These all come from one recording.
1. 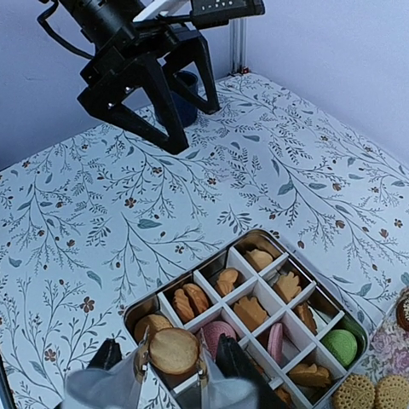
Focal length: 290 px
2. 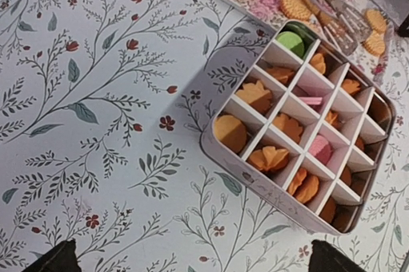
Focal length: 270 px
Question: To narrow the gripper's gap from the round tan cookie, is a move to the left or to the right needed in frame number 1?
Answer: right

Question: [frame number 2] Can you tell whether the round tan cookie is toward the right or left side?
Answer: right

